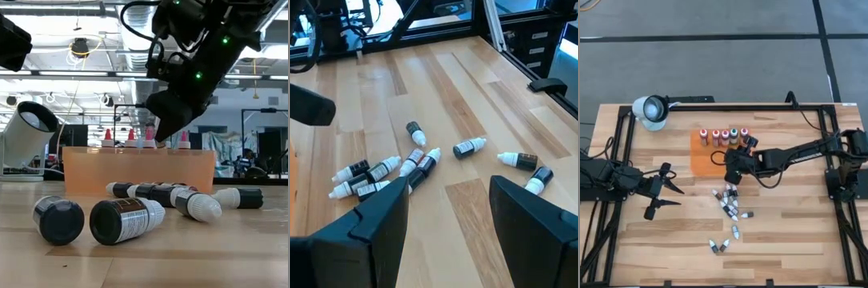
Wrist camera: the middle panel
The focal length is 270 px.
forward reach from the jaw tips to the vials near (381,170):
0.20 meters
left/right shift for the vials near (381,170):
0.07 meters to the left
